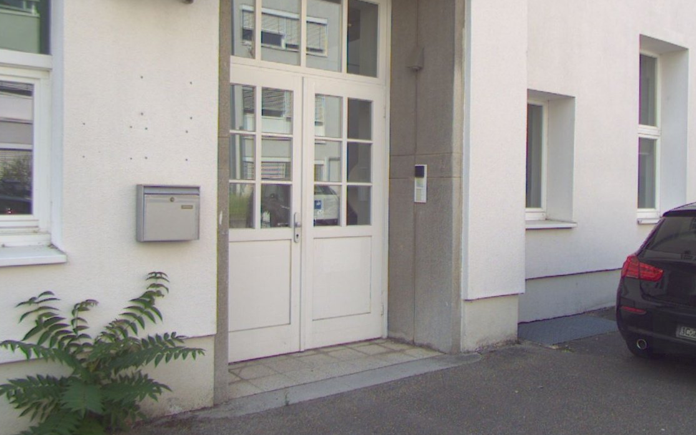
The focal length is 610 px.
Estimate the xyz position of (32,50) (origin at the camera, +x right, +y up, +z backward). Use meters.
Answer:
(-1.86, 0.95, -3.58)

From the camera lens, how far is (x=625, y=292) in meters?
5.08

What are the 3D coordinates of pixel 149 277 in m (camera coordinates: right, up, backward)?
(-1.20, -0.35, -3.73)

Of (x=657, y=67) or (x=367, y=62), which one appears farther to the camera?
(x=657, y=67)

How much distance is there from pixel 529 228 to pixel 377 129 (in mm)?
2215

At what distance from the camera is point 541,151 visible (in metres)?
7.55

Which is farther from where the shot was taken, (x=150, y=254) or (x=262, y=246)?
(x=262, y=246)

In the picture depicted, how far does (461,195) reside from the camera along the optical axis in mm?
5408

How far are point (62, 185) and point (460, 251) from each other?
10.9ft

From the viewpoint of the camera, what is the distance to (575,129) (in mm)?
7341

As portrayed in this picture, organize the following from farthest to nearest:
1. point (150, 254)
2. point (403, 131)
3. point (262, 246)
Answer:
point (403, 131) → point (262, 246) → point (150, 254)

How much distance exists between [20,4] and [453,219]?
3.64 m

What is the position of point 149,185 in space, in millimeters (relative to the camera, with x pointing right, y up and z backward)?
(-1178, 181, -3627)

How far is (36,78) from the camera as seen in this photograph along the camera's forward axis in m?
3.64

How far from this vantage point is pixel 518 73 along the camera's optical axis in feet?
21.6

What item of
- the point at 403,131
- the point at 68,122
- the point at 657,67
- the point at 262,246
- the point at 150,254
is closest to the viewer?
the point at 68,122

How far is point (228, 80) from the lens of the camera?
4.88 meters

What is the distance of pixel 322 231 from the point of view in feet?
18.1

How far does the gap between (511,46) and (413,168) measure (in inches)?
57.1

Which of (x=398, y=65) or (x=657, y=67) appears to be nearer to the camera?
(x=398, y=65)

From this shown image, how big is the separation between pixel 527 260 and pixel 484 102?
7.18 ft

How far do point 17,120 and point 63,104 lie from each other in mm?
405

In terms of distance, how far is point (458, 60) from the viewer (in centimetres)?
531
